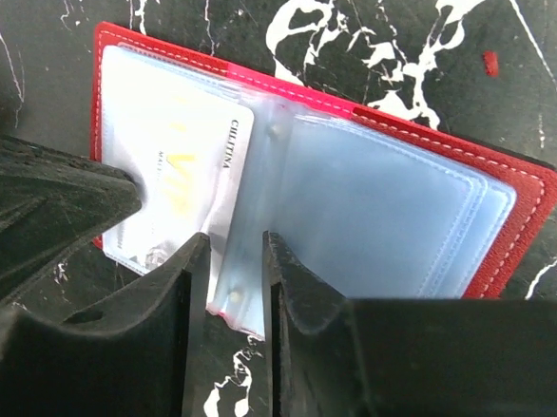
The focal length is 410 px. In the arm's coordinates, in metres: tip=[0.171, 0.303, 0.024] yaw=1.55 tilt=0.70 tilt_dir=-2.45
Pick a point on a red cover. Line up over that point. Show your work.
Red cover: at (535, 181)
Where the gripper would land: (236, 239)
Error right in the image ≈ 0.087 m
Error up in the image ≈ 0.035 m
Image right, in the arm's axes = (cos(yaw), sin(yaw)) = (cos(1.55), sin(1.55)) = (0.021, 1.000)
Image up, in the arm's axes = (-sin(yaw), cos(yaw)) = (-1.000, 0.021)
Move = error right × image right + error up × image up = 0.087 × (0.021, 1.000) + 0.035 × (-1.000, 0.021) = (-0.033, 0.088) m
New position = tip + move = (0.171, 0.303) + (-0.033, 0.088) = (0.138, 0.391) m
Length of the move = √((-0.033)² + 0.088²) = 0.094 m
Lined up before the move (within 0.02 m)? 0.094 ≥ 0.02, so no
